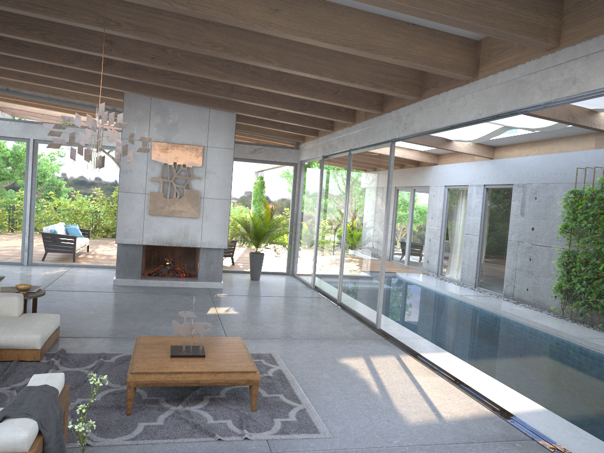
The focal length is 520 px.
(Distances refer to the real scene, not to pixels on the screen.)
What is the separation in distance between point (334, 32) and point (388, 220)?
334 cm

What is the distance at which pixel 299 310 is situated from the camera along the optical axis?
28.1 ft

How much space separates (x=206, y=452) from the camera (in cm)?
362

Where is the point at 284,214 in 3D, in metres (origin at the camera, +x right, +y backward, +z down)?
(-0.42, -12.49, -0.29)

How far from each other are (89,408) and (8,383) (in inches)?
37.7

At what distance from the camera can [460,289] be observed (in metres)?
12.1

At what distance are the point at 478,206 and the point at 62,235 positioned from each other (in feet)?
31.3

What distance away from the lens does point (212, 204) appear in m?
9.94

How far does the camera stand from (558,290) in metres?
9.51

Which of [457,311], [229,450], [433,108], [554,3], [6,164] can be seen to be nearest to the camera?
[229,450]

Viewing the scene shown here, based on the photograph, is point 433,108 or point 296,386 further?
point 433,108

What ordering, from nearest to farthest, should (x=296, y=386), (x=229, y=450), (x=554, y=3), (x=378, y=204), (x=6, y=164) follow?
(x=229, y=450) < (x=554, y=3) < (x=296, y=386) < (x=378, y=204) < (x=6, y=164)

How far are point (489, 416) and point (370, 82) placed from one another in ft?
12.6

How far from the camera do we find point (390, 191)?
24.8 feet

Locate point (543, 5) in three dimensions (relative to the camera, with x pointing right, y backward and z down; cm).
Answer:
(187, -404, -171)

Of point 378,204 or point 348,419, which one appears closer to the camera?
point 348,419

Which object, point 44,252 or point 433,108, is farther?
point 44,252

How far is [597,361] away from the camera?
6.98m

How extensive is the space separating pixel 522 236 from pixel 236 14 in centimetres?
843

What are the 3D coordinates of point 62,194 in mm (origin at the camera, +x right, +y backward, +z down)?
(-5168, -11275, -680)

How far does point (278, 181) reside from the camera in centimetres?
1241

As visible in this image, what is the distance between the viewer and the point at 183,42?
18.6ft

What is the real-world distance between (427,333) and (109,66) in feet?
20.2
